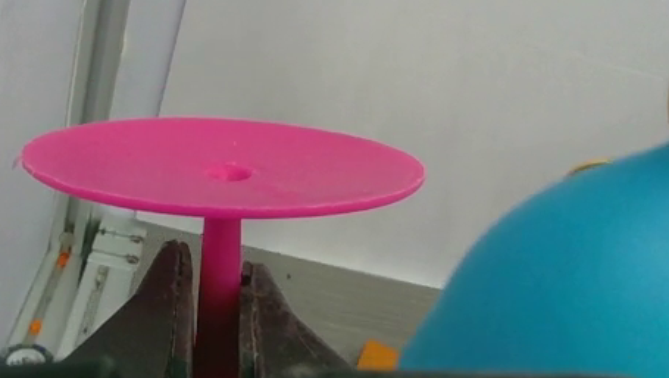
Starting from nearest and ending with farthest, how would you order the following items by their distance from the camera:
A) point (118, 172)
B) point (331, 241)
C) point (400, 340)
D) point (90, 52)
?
point (118, 172) → point (90, 52) → point (400, 340) → point (331, 241)

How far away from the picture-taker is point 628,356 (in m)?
0.174

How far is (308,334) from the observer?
0.320 feet

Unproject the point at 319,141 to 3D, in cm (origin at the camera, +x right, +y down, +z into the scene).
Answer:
(-0.4, -1.0, 14.3)

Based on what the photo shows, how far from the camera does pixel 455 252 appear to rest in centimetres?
62.6

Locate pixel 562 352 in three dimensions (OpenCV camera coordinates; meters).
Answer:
(0.059, 0.043, 0.178)

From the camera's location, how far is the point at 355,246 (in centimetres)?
60.8

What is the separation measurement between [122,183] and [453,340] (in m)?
0.127

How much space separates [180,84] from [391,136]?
18.5 centimetres

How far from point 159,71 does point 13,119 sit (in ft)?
0.639

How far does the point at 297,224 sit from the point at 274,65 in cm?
15.3

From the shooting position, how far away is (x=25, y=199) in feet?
1.275

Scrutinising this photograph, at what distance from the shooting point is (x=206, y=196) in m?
0.103

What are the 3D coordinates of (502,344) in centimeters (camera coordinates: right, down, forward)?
(4.6, 4.4, 18.6)

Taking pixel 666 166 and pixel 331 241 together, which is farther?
pixel 331 241

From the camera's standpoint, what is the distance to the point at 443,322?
205 mm

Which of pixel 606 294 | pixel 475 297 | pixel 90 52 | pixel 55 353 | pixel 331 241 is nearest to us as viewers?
pixel 606 294

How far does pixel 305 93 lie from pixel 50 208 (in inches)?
9.07

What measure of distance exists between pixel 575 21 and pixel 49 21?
1.302 ft

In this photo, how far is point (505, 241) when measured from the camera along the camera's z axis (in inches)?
7.70

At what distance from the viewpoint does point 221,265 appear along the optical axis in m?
0.112

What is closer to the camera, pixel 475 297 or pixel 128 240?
pixel 475 297

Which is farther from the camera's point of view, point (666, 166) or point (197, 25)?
point (197, 25)
